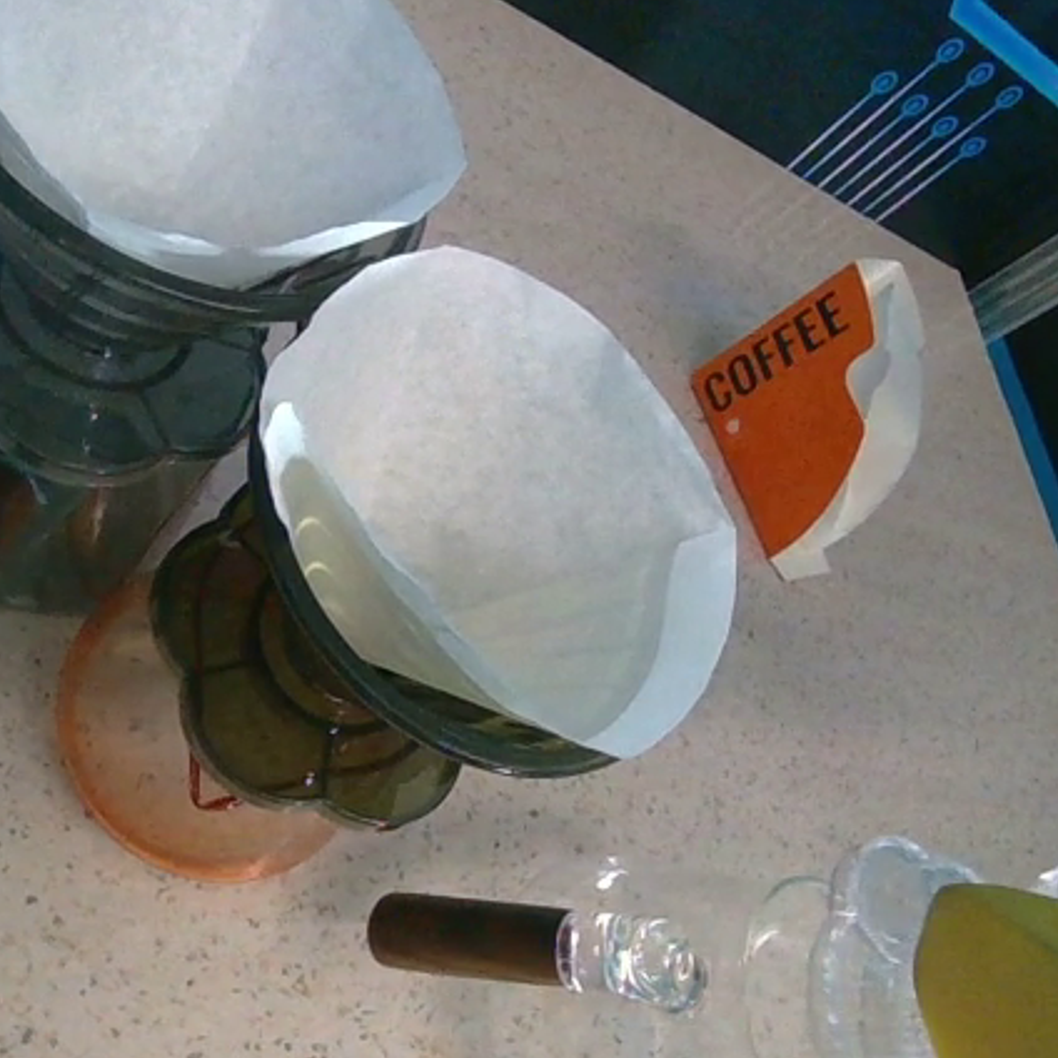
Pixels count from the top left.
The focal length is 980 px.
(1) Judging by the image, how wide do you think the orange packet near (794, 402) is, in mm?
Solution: A gripper closing on the orange packet near (794, 402) needs an opening of about 105 mm.
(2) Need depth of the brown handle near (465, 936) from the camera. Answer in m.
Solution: From the lens, the brown handle near (465, 936) is about 0.268 m away.
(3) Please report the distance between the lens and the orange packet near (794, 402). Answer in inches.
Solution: The estimated depth of the orange packet near (794, 402) from the camera is 19.8 in.
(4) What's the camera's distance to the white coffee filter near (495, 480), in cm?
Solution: The range from the camera to the white coffee filter near (495, 480) is 22.9 cm.
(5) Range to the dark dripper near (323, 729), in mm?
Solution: From the viewpoint of this photo, the dark dripper near (323, 729) is 237 mm away.
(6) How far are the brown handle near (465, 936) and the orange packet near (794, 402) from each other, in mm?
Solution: In the real scene, the brown handle near (465, 936) and the orange packet near (794, 402) are separated by 352 mm, point to point.
